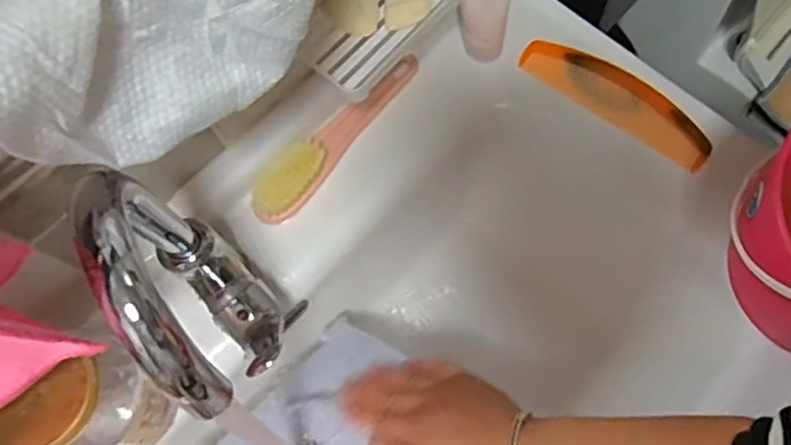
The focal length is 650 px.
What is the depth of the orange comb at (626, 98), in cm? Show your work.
Opposite edges: (529, 42), (710, 153)
Real span: about 20.0 cm
Apparent span = sqrt((710 - 529)^2 + (153 - 42)^2) = 212 px
Depth = focal length * real span / apparent span = 650 * 20.0 / 212 = 61.3 cm
